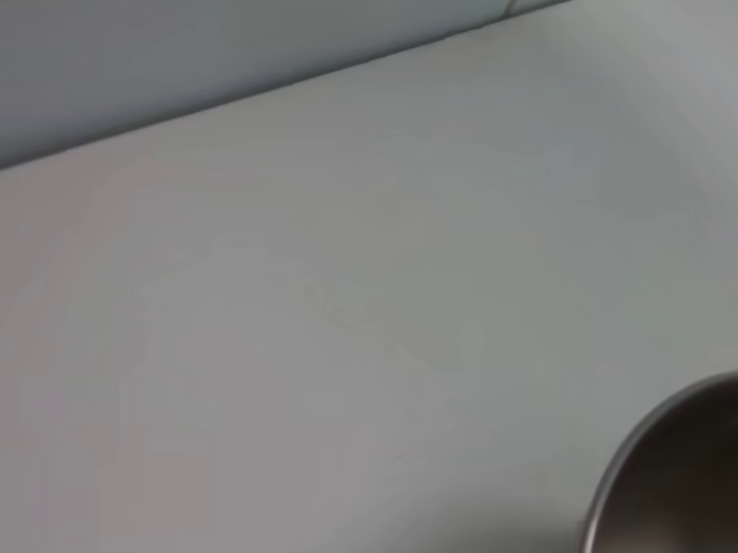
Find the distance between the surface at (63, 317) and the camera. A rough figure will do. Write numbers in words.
Twenty-six centimetres.
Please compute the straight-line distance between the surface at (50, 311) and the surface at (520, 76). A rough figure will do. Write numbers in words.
Thirty centimetres.
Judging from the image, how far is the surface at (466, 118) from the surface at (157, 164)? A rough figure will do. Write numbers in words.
Seventeen centimetres.
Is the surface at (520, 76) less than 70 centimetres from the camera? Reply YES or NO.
YES.
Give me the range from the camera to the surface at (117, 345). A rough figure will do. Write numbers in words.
Twenty-six centimetres.
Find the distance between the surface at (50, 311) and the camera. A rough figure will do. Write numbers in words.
Twenty-six centimetres.
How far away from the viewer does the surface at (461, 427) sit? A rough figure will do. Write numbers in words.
Twenty-nine centimetres.
